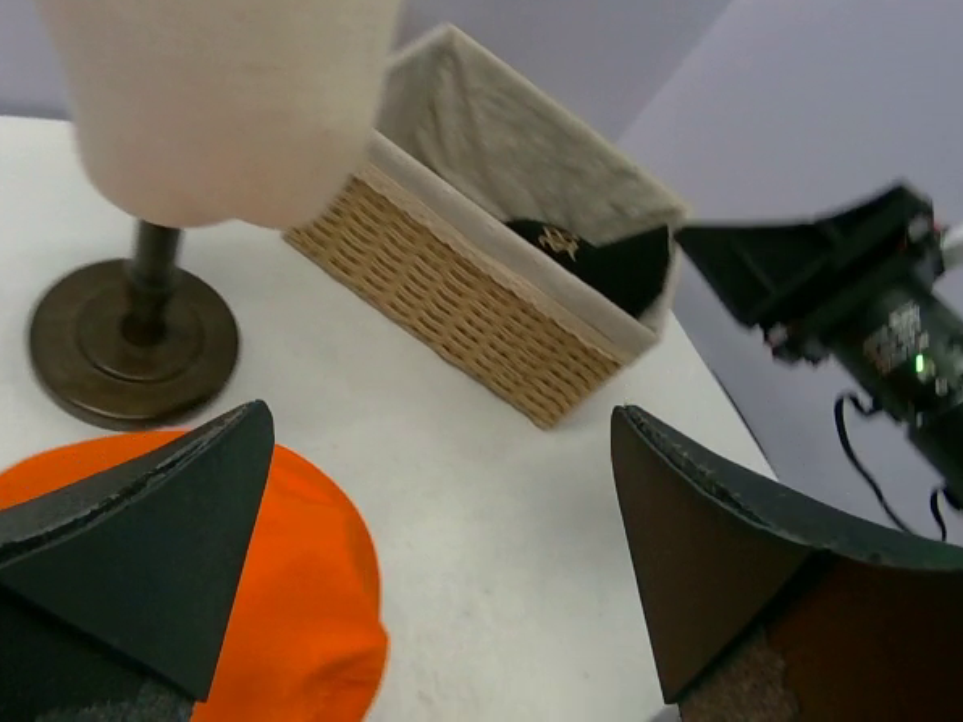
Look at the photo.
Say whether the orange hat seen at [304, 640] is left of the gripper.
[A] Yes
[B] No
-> A
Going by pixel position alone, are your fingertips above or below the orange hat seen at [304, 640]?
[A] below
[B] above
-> B
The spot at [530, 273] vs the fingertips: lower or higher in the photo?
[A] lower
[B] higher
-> B
